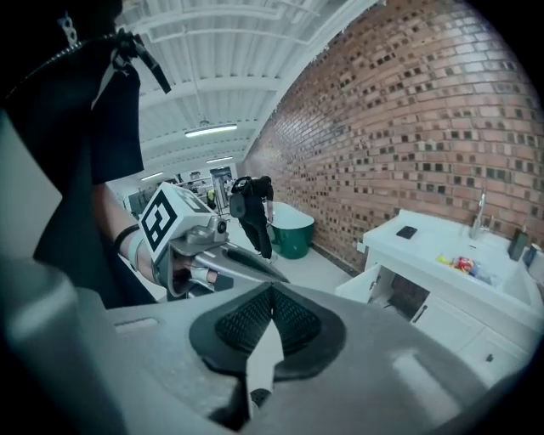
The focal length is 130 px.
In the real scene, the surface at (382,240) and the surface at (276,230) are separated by one hundred twenty-eight centimetres, point to point.
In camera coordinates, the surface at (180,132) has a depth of two hundred sixty centimetres.
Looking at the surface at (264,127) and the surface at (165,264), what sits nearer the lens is the surface at (165,264).
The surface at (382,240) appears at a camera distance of forty-five centimetres.
